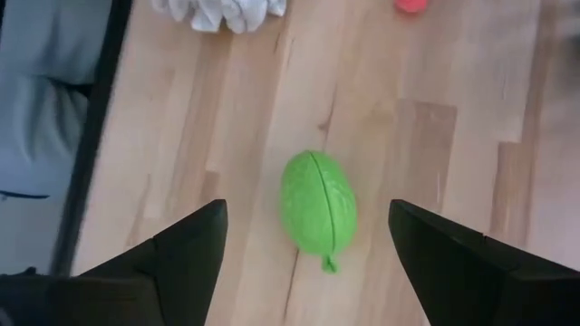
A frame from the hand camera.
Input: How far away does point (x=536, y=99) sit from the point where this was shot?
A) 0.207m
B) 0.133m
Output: A
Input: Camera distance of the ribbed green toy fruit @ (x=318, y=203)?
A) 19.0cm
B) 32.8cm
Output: A
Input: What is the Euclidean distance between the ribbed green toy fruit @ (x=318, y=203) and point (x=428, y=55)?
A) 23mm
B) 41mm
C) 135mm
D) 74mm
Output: C
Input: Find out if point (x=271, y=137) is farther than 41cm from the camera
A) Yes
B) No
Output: B
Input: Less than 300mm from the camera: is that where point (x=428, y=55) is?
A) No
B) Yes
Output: B
